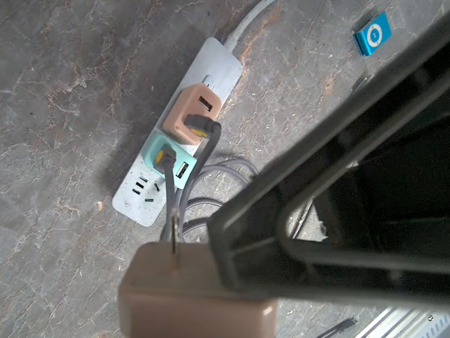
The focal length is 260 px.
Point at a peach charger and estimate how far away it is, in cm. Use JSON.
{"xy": [184, 104], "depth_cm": 19.4}
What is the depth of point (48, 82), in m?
0.23
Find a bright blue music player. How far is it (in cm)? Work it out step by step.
Pixel: (373, 34)
Edges: (358, 47), (389, 24)
Apparent size = sqrt((389 - 358)**2 + (47 - 24)**2) = 39 px
Real size ~ 4.3 cm
Distance = focal length * real size / apparent size = 260 * 4.3 / 39 = 28.7 cm
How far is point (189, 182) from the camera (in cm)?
20.7
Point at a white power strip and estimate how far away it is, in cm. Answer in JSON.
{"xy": [137, 207], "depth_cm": 24.3}
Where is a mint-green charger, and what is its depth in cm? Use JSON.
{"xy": [152, 145], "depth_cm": 19.4}
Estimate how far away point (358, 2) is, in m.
0.30
